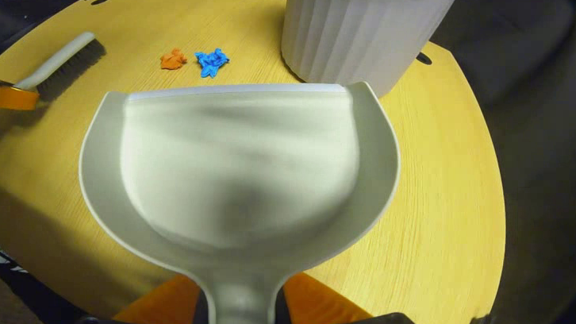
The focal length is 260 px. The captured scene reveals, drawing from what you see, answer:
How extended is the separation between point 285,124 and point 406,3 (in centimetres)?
17.9

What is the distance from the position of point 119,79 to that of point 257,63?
0.21 m

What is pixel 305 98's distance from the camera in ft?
0.62

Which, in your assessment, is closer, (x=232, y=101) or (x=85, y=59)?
(x=232, y=101)

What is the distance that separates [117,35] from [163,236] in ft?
1.43

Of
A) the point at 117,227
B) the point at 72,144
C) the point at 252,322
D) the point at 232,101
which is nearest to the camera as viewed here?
the point at 252,322

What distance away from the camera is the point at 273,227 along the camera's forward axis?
6.28 inches

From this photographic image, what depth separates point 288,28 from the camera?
11.60 inches

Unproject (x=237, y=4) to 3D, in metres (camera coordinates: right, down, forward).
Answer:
(-0.090, -0.381, 0.435)

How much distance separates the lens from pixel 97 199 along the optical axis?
0.381 ft

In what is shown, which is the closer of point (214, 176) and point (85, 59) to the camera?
point (214, 176)

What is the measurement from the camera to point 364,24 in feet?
0.70

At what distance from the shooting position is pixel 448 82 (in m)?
0.42

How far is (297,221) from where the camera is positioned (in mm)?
162

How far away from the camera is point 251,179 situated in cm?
17.2

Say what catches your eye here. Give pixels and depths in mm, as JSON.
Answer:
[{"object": "white dustpan", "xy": [240, 164], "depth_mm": 175}, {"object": "bin", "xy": [358, 6], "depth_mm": 196}, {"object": "broom", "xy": [60, 64], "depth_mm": 218}]

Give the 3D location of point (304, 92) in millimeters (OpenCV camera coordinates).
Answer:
(14, -61, 190)
